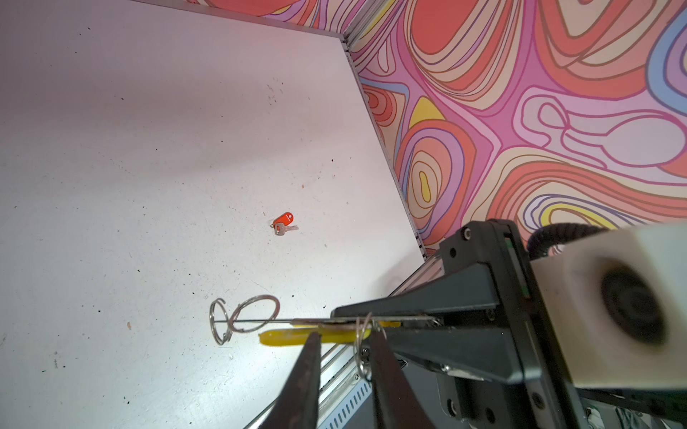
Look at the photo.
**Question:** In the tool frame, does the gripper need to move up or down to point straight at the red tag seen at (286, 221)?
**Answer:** down

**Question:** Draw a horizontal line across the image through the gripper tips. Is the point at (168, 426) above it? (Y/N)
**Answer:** N

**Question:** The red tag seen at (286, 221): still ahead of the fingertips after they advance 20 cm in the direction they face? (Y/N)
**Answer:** Y

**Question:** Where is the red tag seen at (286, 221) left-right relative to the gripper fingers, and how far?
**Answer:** left by 12 cm

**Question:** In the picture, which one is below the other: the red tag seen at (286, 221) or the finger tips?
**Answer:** the finger tips

